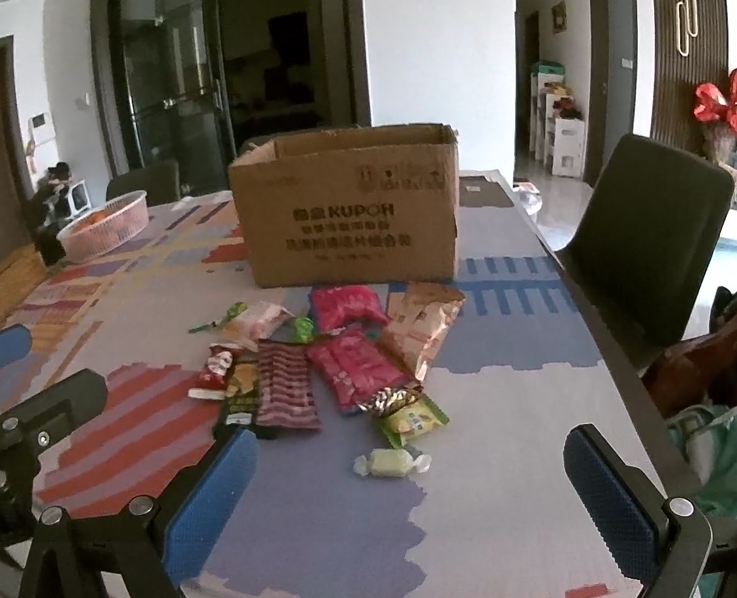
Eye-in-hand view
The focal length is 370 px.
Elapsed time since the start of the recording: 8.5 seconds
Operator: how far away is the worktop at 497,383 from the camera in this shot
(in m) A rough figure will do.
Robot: 0.27 m.
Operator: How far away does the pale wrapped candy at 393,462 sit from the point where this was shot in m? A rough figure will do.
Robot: 0.21 m.
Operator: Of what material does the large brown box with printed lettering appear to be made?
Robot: Corrugated cardboard
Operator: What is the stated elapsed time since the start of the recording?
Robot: 8.5 seconds
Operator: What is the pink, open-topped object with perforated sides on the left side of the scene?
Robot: It is a basket.
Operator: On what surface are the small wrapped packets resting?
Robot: They are resting on a table covered with a patterned cloth.
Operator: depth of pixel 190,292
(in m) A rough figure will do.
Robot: 0.45 m.
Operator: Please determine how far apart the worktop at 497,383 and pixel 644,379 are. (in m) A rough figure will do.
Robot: 0.21 m.
